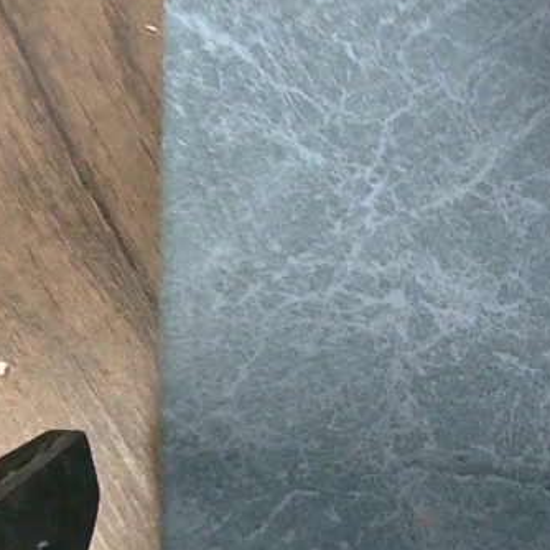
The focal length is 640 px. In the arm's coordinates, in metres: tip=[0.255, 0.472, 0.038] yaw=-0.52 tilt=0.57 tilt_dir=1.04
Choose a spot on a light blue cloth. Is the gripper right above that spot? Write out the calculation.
Light blue cloth: pixel (417, 377)
Spot straight below the gripper: (368, 469)
Gap right in the image ≈ 0.005 m
Gap up in the image ≈ 0.015 m
Image right, in the arm's axes = (cos(yaw), sin(yaw)) = (cos(-0.52), sin(-0.52)) = (0.868, -0.497)
Image up, in the arm's axes = (-sin(yaw), cos(yaw)) = (0.497, 0.868)
Move = gap right * image right + gap up * image up = 0.005 * (0.868, -0.497) + 0.015 * (0.497, 0.868) = (0.012, 0.011) m
Target = tip + move = (0.255, 0.472) + (0.012, 0.011) = (0.267, 0.483) m
Length of the move = sqrt(0.012^2 + 0.011^2) = 0.016 m
Lined up (within 0.02 m)? 0.016 < 0.02, so yes
